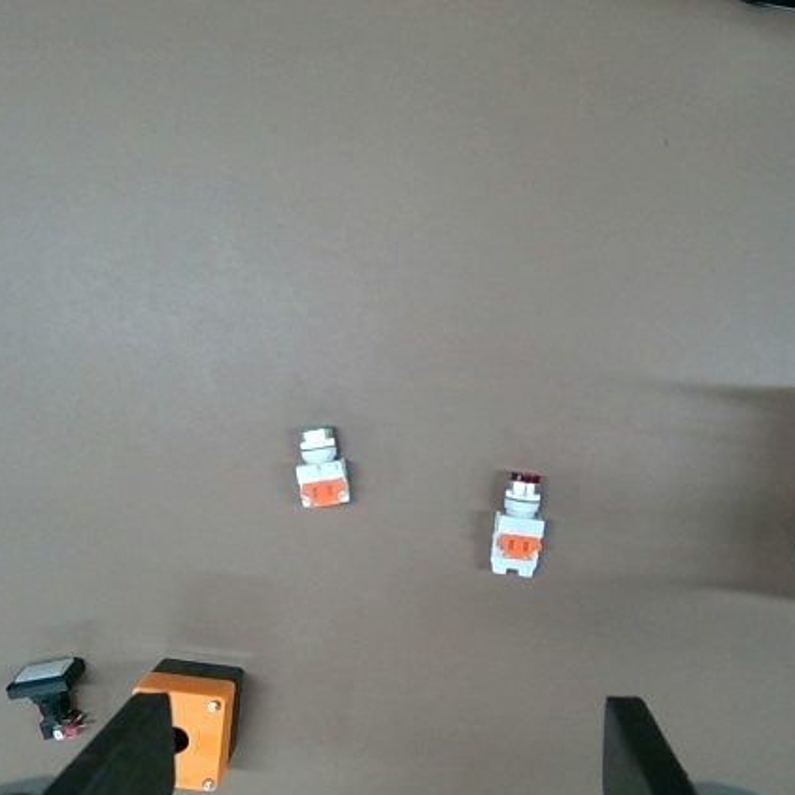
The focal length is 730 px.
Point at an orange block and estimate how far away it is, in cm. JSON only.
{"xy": [204, 690], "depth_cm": 56.9}
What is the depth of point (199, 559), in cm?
60.9
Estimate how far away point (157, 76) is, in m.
0.570
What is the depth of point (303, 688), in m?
0.622
